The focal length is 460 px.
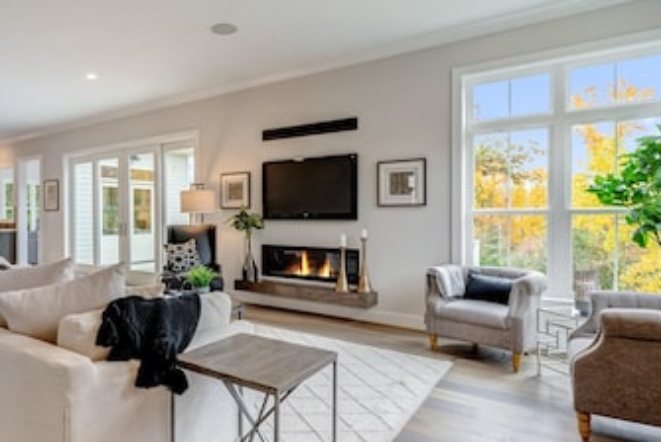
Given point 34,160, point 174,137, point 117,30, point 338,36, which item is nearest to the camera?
point 117,30

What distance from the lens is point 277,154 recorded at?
557 cm

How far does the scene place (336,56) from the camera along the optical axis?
16.6ft

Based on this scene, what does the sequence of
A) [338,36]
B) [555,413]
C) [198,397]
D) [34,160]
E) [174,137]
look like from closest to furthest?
[198,397]
[555,413]
[338,36]
[174,137]
[34,160]

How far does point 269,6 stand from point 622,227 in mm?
3329

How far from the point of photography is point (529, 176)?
4671mm

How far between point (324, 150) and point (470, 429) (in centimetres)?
327

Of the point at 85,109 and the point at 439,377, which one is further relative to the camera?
the point at 85,109

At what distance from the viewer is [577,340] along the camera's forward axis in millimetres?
3355

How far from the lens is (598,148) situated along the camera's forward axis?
446 centimetres

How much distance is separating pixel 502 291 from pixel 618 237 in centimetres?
102

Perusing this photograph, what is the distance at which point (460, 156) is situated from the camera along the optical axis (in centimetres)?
472

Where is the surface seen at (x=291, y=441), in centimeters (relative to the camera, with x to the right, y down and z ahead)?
(-23, 113, 239)

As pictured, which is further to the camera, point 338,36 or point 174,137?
point 174,137

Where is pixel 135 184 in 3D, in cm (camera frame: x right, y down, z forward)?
(-313, -58, 678)

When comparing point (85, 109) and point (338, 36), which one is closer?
point (338, 36)

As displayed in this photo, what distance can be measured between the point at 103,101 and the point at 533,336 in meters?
5.72

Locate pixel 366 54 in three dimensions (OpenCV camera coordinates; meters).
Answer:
(0.27, -1.71, 5.00)

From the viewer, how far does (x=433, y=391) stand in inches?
130

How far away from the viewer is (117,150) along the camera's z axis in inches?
270

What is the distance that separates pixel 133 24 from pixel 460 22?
2.86 m

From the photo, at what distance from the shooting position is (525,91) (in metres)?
4.68

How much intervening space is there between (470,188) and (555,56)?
48.9 inches
